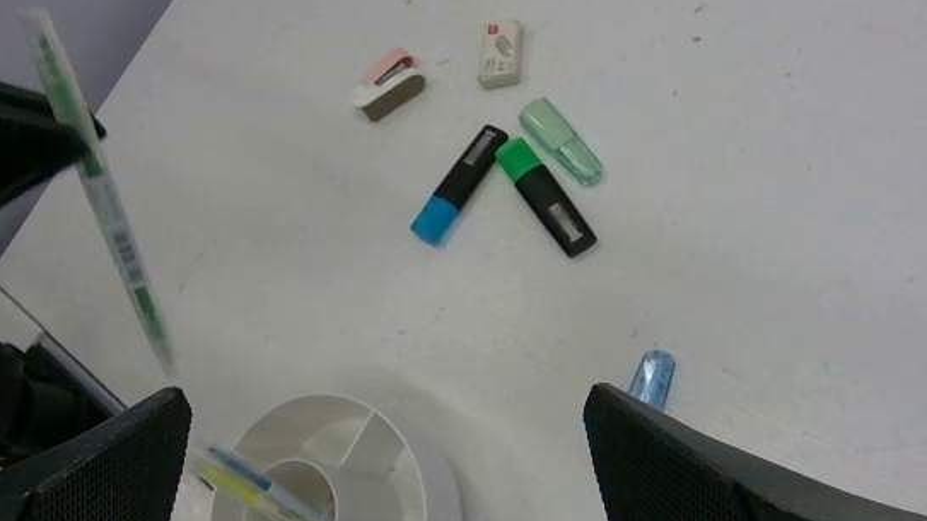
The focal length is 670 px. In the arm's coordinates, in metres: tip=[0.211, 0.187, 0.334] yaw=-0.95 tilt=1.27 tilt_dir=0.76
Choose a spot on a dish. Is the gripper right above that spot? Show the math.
Dish: at (436, 520)
Going straight down, the gripper lands at: (600, 496)
Error right in the image ~ -0.083 m
Error up in the image ~ -0.017 m
Image right, in the arm's axes = (cos(yaw), sin(yaw)) = (cos(-0.95), sin(-0.95)) = (0.582, -0.813)
Image up, in the arm's axes = (-sin(yaw), cos(yaw)) = (0.813, 0.582)
Move = error right * image right + error up * image up = -0.083 * (0.582, -0.813) + (-0.017) * (0.813, 0.582) = (-0.062, 0.058) m
Target = tip + move = (0.211, 0.187) + (-0.062, 0.058) = (0.149, 0.245) m
Distance to move = sqrt((-0.062)**2 + 0.058**2) = 0.085 m
Lined up (within 0.02 m)? 0.085 >= 0.02, so no
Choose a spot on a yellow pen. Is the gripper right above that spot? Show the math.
Yellow pen: at (255, 492)
Going straight down, the gripper lands at: (600, 496)
Error right in the image ~ -0.172 m
Error up in the image ~ -0.003 m
Image right, in the arm's axes = (cos(yaw), sin(yaw)) = (cos(-0.95), sin(-0.95)) = (0.582, -0.813)
Image up, in the arm's axes = (-sin(yaw), cos(yaw)) = (0.813, 0.582)
Move = error right * image right + error up * image up = -0.172 * (0.582, -0.813) + (-0.003) * (0.813, 0.582) = (-0.103, 0.138) m
Target = tip + move = (0.211, 0.187) + (-0.103, 0.138) = (0.108, 0.325) m
Distance to move = sqrt((-0.103)**2 + 0.138**2) = 0.172 m
Lined up (within 0.02 m)? 0.172 >= 0.02, so no
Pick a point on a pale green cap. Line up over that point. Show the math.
Pale green cap: at (562, 139)
Going straight down, the gripper lands at: (600, 496)
Error right in the image ~ 0.002 m
Error up in the image ~ 0.257 m
Image right, in the arm's axes = (cos(yaw), sin(yaw)) = (cos(-0.95), sin(-0.95)) = (0.582, -0.813)
Image up, in the arm's axes = (-sin(yaw), cos(yaw)) = (0.813, 0.582)
Move = error right * image right + error up * image up = 0.002 * (0.582, -0.813) + 0.257 * (0.813, 0.582) = (0.210, 0.148) m
Target = tip + move = (0.211, 0.187) + (0.210, 0.148) = (0.421, 0.335) m
Distance to move = sqrt(0.210**2 + 0.148**2) = 0.257 m
Lined up before the move (within 0.02 m)? 0.257 >= 0.02, so no
